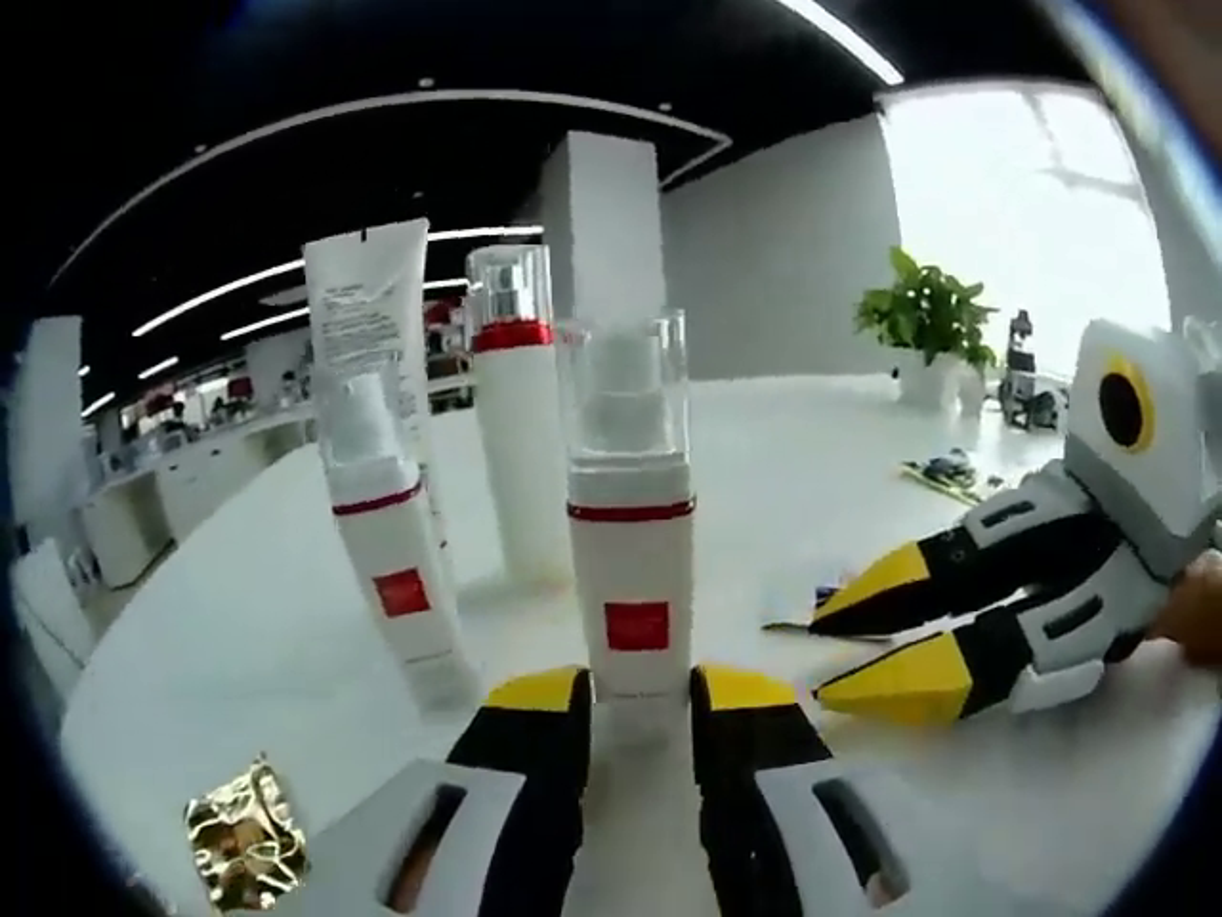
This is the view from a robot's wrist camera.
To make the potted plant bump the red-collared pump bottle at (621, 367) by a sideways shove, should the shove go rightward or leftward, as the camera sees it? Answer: leftward
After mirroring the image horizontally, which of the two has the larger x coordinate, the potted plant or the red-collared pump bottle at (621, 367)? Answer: the red-collared pump bottle
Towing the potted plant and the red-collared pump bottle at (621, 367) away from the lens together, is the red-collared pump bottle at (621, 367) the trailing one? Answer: yes
